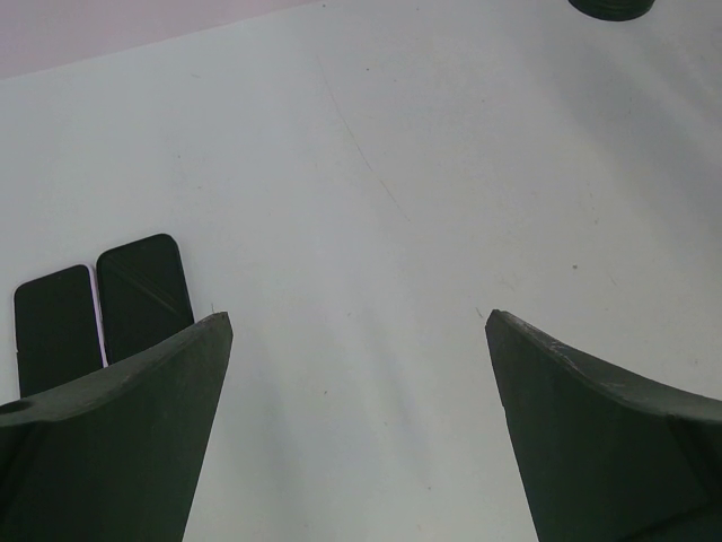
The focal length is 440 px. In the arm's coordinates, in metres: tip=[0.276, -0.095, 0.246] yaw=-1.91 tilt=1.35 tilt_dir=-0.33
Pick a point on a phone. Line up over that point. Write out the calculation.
Phone: pixel (147, 309)
Spot straight below the gripper: (373, 425)
Error right in the picture ~ -0.204 m
Error up in the picture ~ 0.099 m
Picture right, in the arm's axes = (cos(yaw), sin(yaw)) = (cos(-1.91), sin(-1.91)) = (-0.333, -0.943)
Picture up, in the arm's axes = (-sin(yaw), cos(yaw)) = (0.943, -0.333)
Move = error right * picture right + error up * picture up = -0.204 * (-0.333, -0.943) + 0.099 * (0.943, -0.333) = (0.161, 0.159) m
Target = tip + move = (0.276, -0.095) + (0.161, 0.159) = (0.437, 0.064) m
Distance to move = sqrt(0.161**2 + 0.159**2) = 0.226 m
Lined up already (within 0.02 m)? 0.226 >= 0.02, so no
